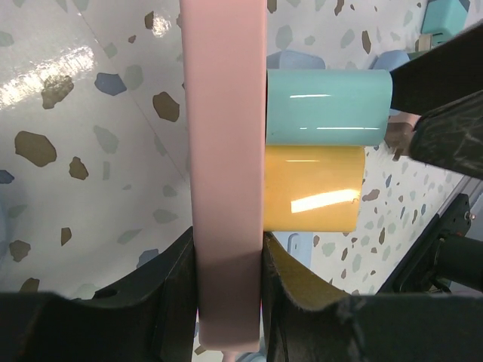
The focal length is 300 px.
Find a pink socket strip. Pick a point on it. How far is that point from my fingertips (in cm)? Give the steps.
Where the fingertips would meet: pixel (230, 232), depth ≈ 14.8 cm
Pink socket strip: pixel (223, 32), depth ≈ 9.0 cm
Ahead = object depth - fingertip depth = 9.0 - 14.8 = -5.8 cm
Right of the fingertips ≈ 0.1 cm
Down from the fingertips ≈ -7.1 cm
Straight-line distance = sqrt(ahead^2 + right^2 + down^2) = sqrt((-5.8)^2 + 0.1^2 + (-7.1)^2) = 9.2 cm
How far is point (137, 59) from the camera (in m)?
0.163
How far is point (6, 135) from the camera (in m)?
0.136
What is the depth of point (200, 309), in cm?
11.8
